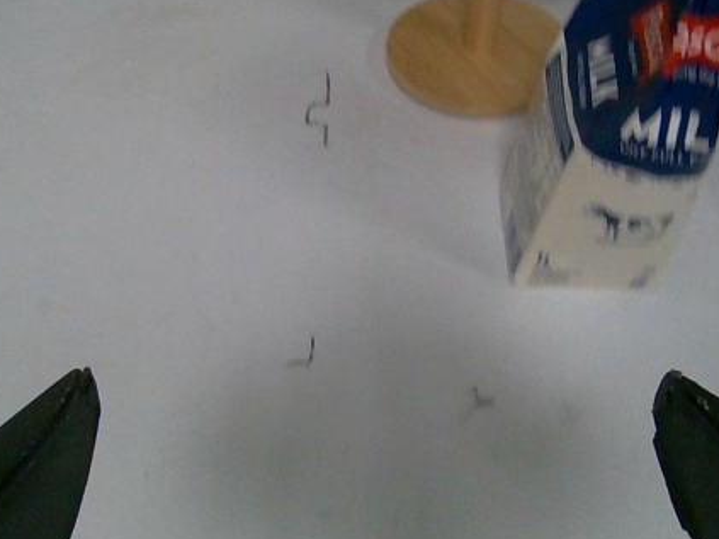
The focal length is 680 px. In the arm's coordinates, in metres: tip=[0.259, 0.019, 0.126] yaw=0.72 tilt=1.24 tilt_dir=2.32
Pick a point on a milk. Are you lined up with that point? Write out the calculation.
Milk: at (624, 153)
Going straight down, the gripper lands: below the image
Gap right in the image: about 0.107 m
Gap up in the image: about 0.139 m
Image right, in the arm's axes = (cos(yaw), sin(yaw)) = (cos(0.72), sin(0.72)) = (0.752, 0.659)
Image up, in the arm's axes = (-sin(yaw), cos(yaw)) = (-0.659, 0.752)
Move = gap right * image right + gap up * image up = 0.107 * (0.752, 0.659) + 0.139 * (-0.659, 0.752) = (-0.011, 0.175) m
New position = tip + move = (0.259, 0.019) + (-0.011, 0.175) = (0.248, 0.194) m
Distance to move = sqrt((-0.011)^2 + 0.175^2) = 0.175 m
Lined up (within 0.02 m)? 0.175 >= 0.02, so no
